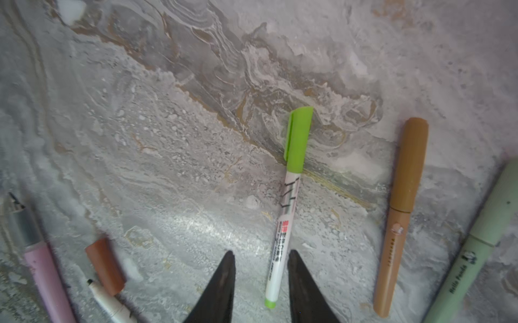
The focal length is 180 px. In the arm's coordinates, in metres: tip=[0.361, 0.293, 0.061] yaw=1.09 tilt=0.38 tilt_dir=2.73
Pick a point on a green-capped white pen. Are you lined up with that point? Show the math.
Green-capped white pen: pixel (287, 213)
Where the gripper would land: (261, 224)
Offset right in the picture ≈ 0.019 m
Offset up in the picture ≈ 0.010 m
Picture right, in the arm's axes = (cos(yaw), sin(yaw)) = (cos(1.09), sin(1.09)) = (0.462, 0.887)
Picture up, in the arm's axes = (-sin(yaw), cos(yaw)) = (-0.887, 0.462)
Move = offset right × picture right + offset up × picture up = 0.019 × (0.462, 0.887) + 0.010 × (-0.887, 0.462) = (0.000, 0.021) m
New position = tip + move = (0.361, 0.293) + (0.000, 0.021) = (0.361, 0.314) m
Length of the move = √(0.000² + 0.021²) = 0.021 m
Lined up (within 0.02 m)? 0.021 ≥ 0.02, so no
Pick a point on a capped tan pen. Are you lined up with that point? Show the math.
Capped tan pen: pixel (399, 218)
Where the gripper would land: (261, 224)
Offset right in the picture ≈ 0.094 m
Offset up in the picture ≈ 0.011 m
Picture right, in the arm's axes = (cos(yaw), sin(yaw)) = (cos(1.09), sin(1.09)) = (0.462, 0.887)
Picture up, in the arm's axes = (-sin(yaw), cos(yaw)) = (-0.887, 0.462)
Move = offset right × picture right + offset up × picture up = 0.094 × (0.462, 0.887) + 0.011 × (-0.887, 0.462) = (0.034, 0.088) m
New position = tip + move = (0.361, 0.293) + (0.034, 0.088) = (0.395, 0.381) m
Length of the move = √(0.034² + 0.088²) = 0.094 m
Lined up (within 0.02 m)? 0.094 ≥ 0.02, so no
